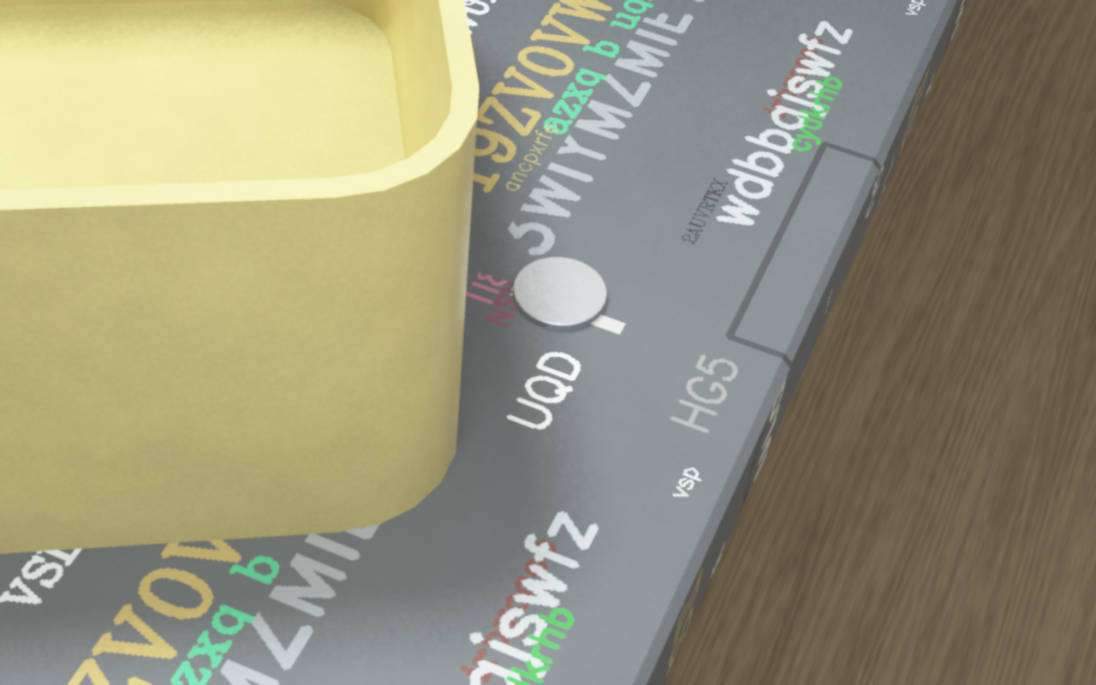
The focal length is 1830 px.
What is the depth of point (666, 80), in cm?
43.3
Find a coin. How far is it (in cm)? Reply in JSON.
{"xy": [559, 294], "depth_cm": 37.9}
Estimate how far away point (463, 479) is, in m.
0.347
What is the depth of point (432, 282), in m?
0.301
